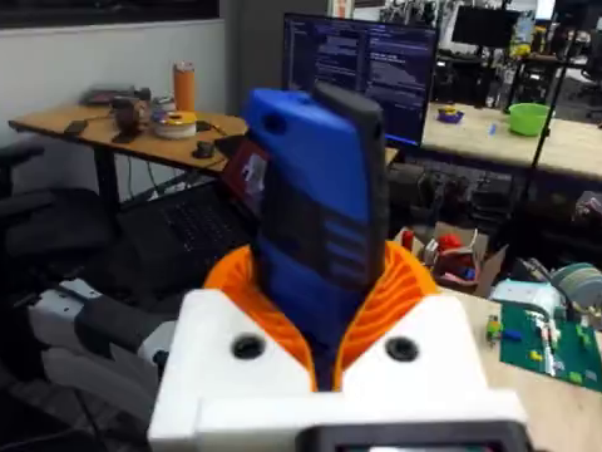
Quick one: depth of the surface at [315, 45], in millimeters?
1595mm
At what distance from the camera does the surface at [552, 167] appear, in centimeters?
192.1cm
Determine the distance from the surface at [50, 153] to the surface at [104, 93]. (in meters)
0.418m
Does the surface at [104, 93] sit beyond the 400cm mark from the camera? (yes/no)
no
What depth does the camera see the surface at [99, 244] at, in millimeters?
1745mm
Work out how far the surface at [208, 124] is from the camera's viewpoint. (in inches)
81.4in
